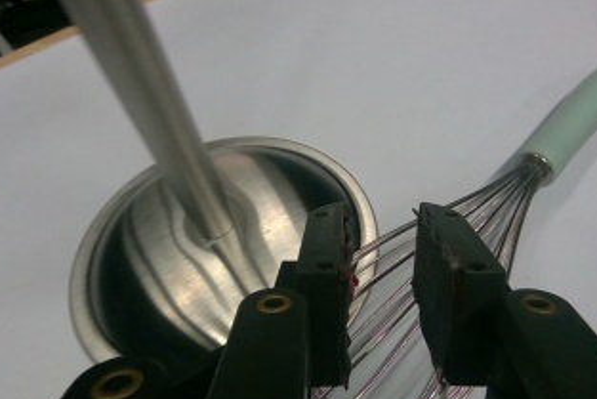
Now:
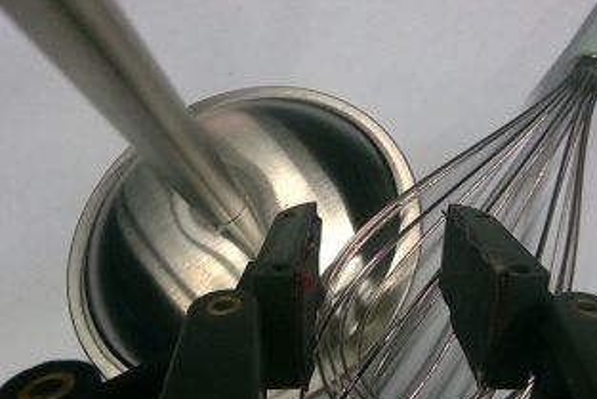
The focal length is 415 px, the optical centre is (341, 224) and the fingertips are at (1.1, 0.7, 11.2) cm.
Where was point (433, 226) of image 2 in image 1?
[385, 272]
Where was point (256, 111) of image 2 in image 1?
[257, 155]
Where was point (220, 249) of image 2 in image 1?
[204, 261]
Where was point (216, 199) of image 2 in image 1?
[211, 216]
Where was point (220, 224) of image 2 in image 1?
[210, 238]
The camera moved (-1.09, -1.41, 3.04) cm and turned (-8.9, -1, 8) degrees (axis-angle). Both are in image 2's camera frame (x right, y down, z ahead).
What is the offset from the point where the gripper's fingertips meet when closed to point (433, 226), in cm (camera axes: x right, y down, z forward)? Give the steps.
Match in image 1: (385, 272)
Lens distortion: small
Without the rotation = (385, 272) rotated by (8.9, 1, -8) degrees = (394, 200)
Parallax in x = 394 - 433 = -39 px
Pixels from centre = 394 - 341 = 53 px
Depth = (focal length × move right - pixels from centre × move ahead) / parallax = (415 × (-1.09) - 53 × 3.04) / (-39) = (-452.35 - 161.12) / (-39) = -613.47 / (-39) = 15.7 cm
Right of the camera = (x - centre x) × depth / focal length = (433 - 341) × 15.7 / 415 = 3.5 cm
Down from the camera = (y - centre y) × depth / focal length = (226 - 224) × 15.7 / 415 = 0.1 cm
Offset = (right, down, depth) - fingertips = (3.5, 0.1, 15.7) - (1.1, 0.7, 11.2) = (2.4, -0.6, 4.5) cm
Between the fingers? no
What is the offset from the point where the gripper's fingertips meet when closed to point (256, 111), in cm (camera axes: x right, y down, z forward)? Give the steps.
Match in image 1: (257, 155)
Lens distortion: small
Without the rotation = (257, 155) rotated by (8.9, 1, -8) degrees = (248, 100)
Parallax in y = 100 - 111 = -11 px
Pixels from centre = 100 - 224 = -124 px
Depth = (focal length × move down - pixels from centre × move ahead) / parallax = (415 × (-1.41) - (-124) × 3.04) / (-11) = (-585.15 - (-376.96)) / (-11) = -208.19 / (-11) = 18.9 cm
Right of the camera = (x - centre x) × depth / focal length = (256 - 341) × 18.9 / 415 = -3.9 cm
Down from the camera = (y - centre y) × depth / focal length = (111 - 224) × 18.9 / 415 = -5.1 cm
Offset = (right, down, depth) - fingertips = (-3.9, -5.1, 18.9) - (1.1, 0.7, 11.2) = (-5.0, -5.8, 7.7) cm
Between the fingers? no
